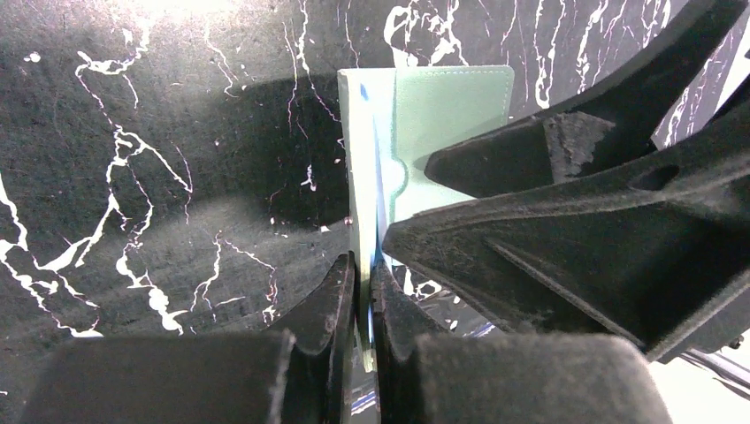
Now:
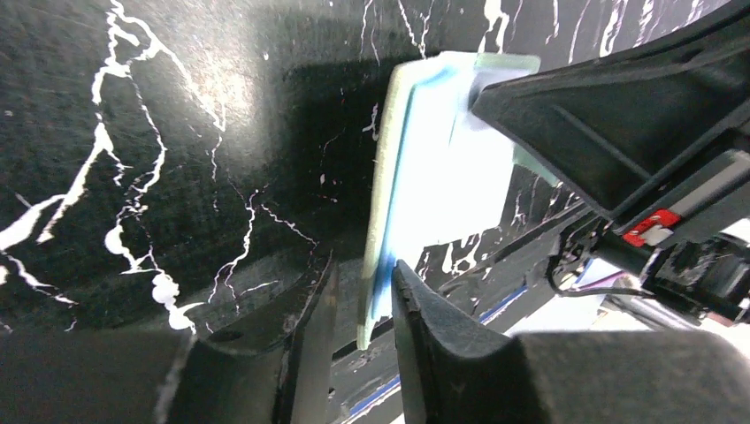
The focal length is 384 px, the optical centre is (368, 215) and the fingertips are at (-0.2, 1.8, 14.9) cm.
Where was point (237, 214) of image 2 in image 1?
[207, 247]
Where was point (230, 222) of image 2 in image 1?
[202, 252]
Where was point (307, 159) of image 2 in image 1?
[257, 207]
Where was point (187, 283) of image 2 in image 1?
[174, 295]
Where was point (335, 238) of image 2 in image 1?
[290, 264]
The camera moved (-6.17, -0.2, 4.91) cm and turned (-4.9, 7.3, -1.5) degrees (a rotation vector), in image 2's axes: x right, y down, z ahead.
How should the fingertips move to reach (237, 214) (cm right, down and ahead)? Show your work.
Match in image 1: (207, 247)
Lens distortion: small
Without the rotation = (207, 247) rotated by (4.9, -7.3, 1.5) degrees = (146, 210)
Parallax in x = 146 - 237 = -91 px
Pixels from centre = 146 - 368 = -222 px
Depth = (focal length * move right - pixels from centre * move ahead) / parallax = (384 * (-6.17) - (-222) * 4.91) / (-91) = (-2369.28 - (-1090.02)) / (-91) = -1279.26 / (-91) = 14.1 cm
Right of the camera = (x - centre x) * depth / focal length = (237 - 368) * 14.1 / 384 = -4.8 cm
Down from the camera = (y - centre y) * depth / focal length = (214 - 215) * 14.1 / 384 = 0.0 cm
From the fingertips = (right, down, depth) - fingertips = (-4.8, 0.0, 14.1) - (-0.2, 1.8, 14.9) = (-4.6, -1.8, -0.8) cm
Between the fingers? no
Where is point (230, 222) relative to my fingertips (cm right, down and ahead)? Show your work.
Match in image 1: (202, 252)
Lens distortion: small
Without the rotation = (202, 252) rotated by (4.9, -7.3, 1.5) degrees = (141, 215)
Parallax in x = 141 - 230 = -89 px
Pixels from centre = 141 - 368 = -227 px
Depth = (focal length * move right - pixels from centre * move ahead) / parallax = (384 * (-6.17) - (-227) * 4.91) / (-89) = (-2369.28 - (-1114.57)) / (-89) = -1254.71 / (-89) = 14.1 cm
Right of the camera = (x - centre x) * depth / focal length = (230 - 368) * 14.1 / 384 = -5.1 cm
Down from the camera = (y - centre y) * depth / focal length = (222 - 215) * 14.1 / 384 = 0.3 cm
From the fingertips = (right, down, depth) - fingertips = (-5.1, 0.3, 14.1) - (-0.2, 1.8, 14.9) = (-4.9, -1.5, -0.8) cm
Between the fingers? maybe
